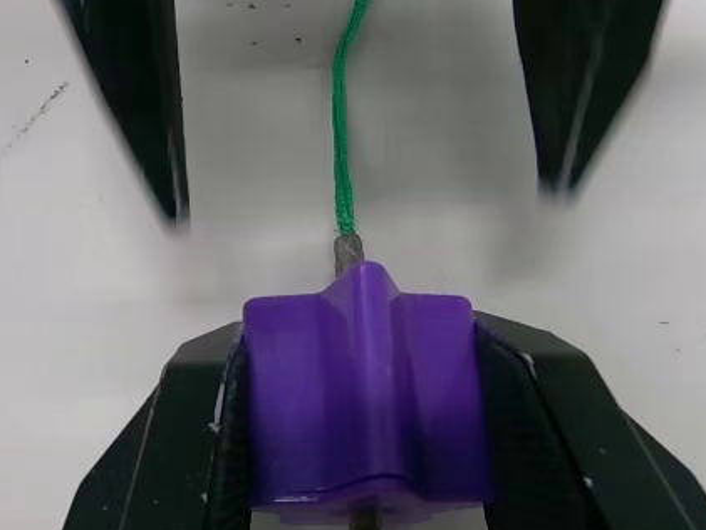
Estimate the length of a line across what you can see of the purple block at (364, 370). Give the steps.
True size ≈ 2.9 cm
Edge pixels: (358, 264), (372, 505)
Size in the image = √((372 - 358)² + (505 - 264)²) = 241 px
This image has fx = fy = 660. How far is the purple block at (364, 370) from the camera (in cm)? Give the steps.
Depth = focal length × true size / size in the image = 660 × 2.9 / 241 = 7.9 cm
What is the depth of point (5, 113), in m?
0.127
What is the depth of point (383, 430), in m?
0.076
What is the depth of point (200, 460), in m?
0.065
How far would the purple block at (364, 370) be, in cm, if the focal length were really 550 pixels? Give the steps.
Depth = focal length × true size / size in the image = 550 × 2.9 / 241 = 6.6 cm
